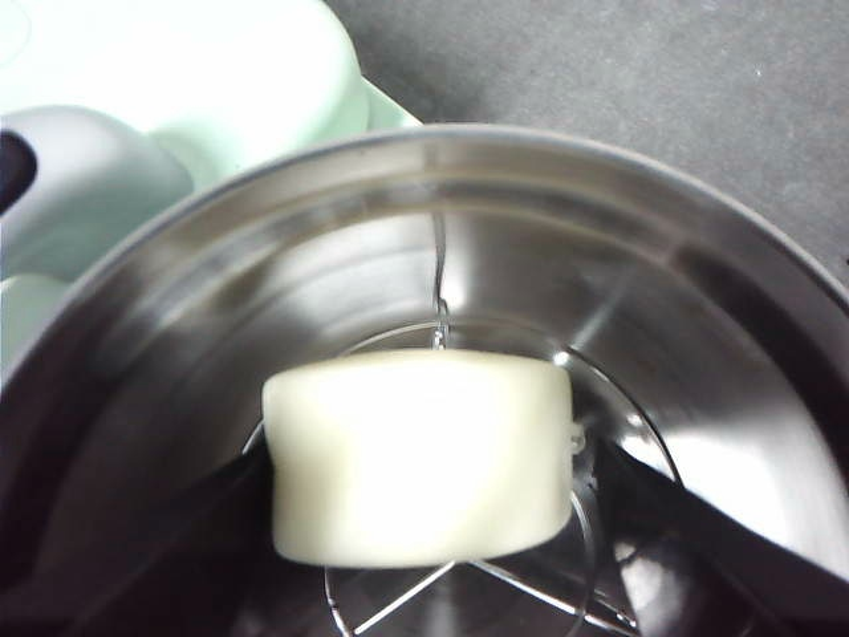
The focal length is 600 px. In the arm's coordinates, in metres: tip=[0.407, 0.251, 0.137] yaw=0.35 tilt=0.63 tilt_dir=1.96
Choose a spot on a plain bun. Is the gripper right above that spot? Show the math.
Plain bun: at (418, 451)
Where the gripper would land: (439, 460)
Gap right in the picture ≈ -0.003 m
Gap up in the picture ≈ 0.000 m
Picture right, in the arm's axes = (cos(yaw), sin(yaw)) = (cos(0.35), sin(0.35)) = (0.939, 0.343)
Picture up, in the arm's axes = (-sin(yaw), cos(yaw)) = (-0.343, 0.939)
Move = gap right · picture right + gap up · picture up = -0.003 · (0.939, 0.343) + 0.000 · (-0.343, 0.939) = (-0.003, -0.001) m
Goal = tip + move = (0.407, 0.251) + (-0.003, -0.001) = (0.404, 0.250) m
Distance to move = √((-0.003)² + (-0.001)²) = 0.003 m
Lined up (within 0.02 m)? 0.003 < 0.02, so yes
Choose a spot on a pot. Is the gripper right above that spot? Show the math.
Pot: at (531, 226)
Where the gripper would land: (439, 460)
Gap right in the picture ≈ 0.016 m
Gap up in the picture ≈ 0.039 m
Picture right, in the arm's axes = (cos(yaw), sin(yaw)) = (cos(0.35), sin(0.35)) = (0.939, 0.343)
Picture up, in the arm's axes = (-sin(yaw), cos(yaw)) = (-0.343, 0.939)
Move = gap right · picture right + gap up · picture up = 0.016 · (0.939, 0.343) + 0.039 · (-0.343, 0.939) = (0.002, 0.042) m
Goal = tip + move = (0.407, 0.251) + (0.002, 0.042) = (0.409, 0.293) m
Distance to move = √(0.002² + 0.042²) = 0.042 m
Lined up (within 0.02 m)? 0.042 ≥ 0.02, so no
